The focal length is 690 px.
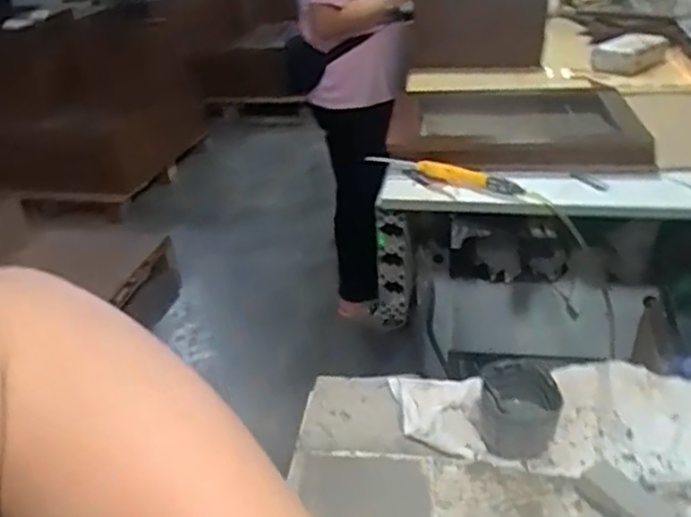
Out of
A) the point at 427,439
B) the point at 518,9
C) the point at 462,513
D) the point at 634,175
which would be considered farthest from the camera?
the point at 518,9

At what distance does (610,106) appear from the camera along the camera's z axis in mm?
1426

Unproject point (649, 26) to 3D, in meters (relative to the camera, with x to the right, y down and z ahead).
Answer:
(0.873, -0.667, 1.969)

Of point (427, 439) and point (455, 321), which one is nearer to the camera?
point (427, 439)

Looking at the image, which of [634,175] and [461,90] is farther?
[461,90]

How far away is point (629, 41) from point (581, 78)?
231 millimetres

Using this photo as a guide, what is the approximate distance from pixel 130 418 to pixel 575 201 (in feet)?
3.483

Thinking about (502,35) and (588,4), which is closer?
(502,35)

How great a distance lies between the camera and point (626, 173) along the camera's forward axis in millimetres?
1228

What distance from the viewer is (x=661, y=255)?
4.924 feet

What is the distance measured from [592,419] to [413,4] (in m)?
1.388

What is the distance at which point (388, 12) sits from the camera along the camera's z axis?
176.6cm

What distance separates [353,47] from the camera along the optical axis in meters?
1.845

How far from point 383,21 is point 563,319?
2.893 feet

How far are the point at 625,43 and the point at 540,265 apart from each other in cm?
67.8

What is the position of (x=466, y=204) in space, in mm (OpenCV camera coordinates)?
(209, -93, 1182)

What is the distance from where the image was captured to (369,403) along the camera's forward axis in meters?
0.699

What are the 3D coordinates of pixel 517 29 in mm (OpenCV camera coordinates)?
(455, -604, 1812)

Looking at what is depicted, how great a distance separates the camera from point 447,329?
1.664m

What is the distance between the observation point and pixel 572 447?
0.609 metres

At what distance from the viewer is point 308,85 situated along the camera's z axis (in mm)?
2016

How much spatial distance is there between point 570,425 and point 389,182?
68.7 cm

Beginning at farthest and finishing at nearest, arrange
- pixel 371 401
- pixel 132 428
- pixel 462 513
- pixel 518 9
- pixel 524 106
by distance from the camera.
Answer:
pixel 518 9 > pixel 524 106 > pixel 371 401 > pixel 462 513 > pixel 132 428
